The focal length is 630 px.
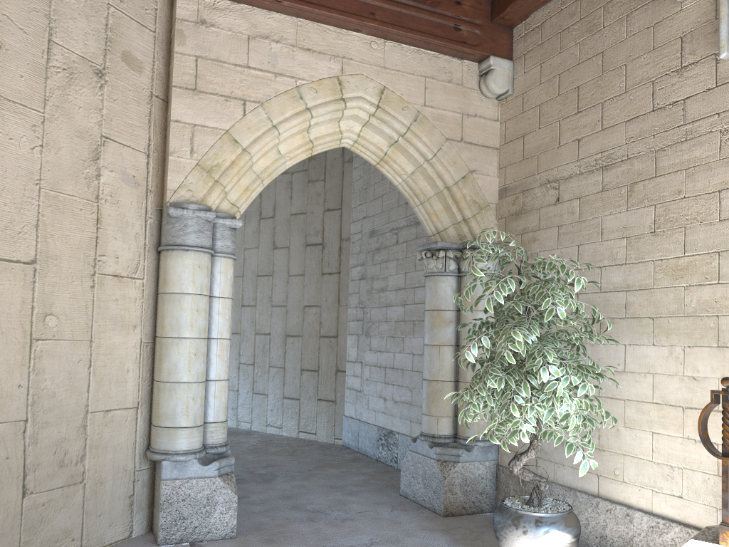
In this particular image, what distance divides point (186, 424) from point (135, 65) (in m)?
1.89

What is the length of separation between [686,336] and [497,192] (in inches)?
67.8

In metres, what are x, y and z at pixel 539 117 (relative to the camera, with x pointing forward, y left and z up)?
(3.88, -1.07, 1.14)

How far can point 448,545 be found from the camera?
334 cm

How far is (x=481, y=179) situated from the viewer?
417cm

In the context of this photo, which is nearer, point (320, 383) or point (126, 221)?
point (126, 221)

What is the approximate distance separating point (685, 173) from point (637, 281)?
0.55m

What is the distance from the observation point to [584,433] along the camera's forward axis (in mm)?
3398

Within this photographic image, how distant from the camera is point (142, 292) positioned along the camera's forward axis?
337cm

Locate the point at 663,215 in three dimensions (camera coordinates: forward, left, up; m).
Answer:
(3.00, -1.43, 0.42)

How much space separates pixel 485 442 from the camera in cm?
401

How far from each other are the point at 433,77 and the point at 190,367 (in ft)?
7.72

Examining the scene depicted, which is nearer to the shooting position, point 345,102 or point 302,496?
point 345,102

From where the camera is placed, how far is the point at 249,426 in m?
7.24

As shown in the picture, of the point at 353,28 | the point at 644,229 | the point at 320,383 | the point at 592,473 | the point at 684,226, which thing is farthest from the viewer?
the point at 320,383

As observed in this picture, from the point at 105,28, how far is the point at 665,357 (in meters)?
3.15

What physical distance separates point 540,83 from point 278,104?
1613mm

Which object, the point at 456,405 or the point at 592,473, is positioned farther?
the point at 456,405

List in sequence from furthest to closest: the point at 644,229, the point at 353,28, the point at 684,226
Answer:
1. the point at 353,28
2. the point at 644,229
3. the point at 684,226

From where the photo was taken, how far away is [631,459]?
3.10m

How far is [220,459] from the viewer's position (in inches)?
137

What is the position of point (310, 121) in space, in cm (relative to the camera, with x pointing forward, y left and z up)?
(376, 32, 108)

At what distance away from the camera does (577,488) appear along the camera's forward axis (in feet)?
11.2
